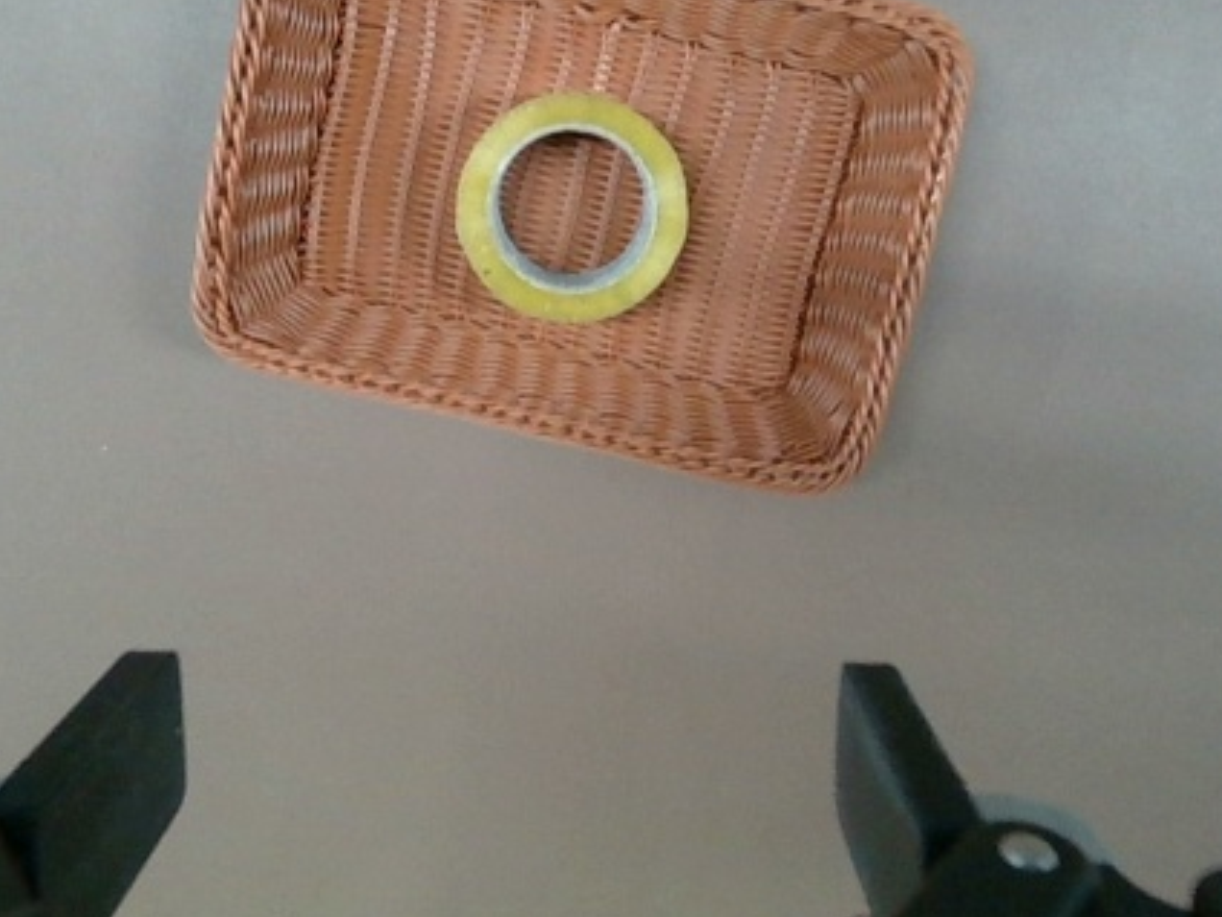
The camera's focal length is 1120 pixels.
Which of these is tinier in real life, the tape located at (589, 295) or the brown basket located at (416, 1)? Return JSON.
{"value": "tape"}

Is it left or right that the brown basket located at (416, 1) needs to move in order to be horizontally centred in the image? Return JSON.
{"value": "right"}

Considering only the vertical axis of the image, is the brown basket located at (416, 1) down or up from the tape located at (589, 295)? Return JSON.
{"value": "up"}

